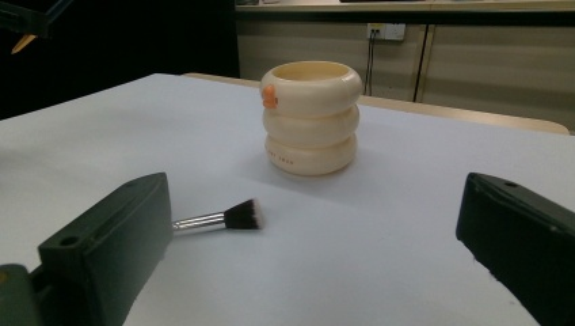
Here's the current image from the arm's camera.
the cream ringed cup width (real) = 94 mm
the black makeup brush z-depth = 241 mm
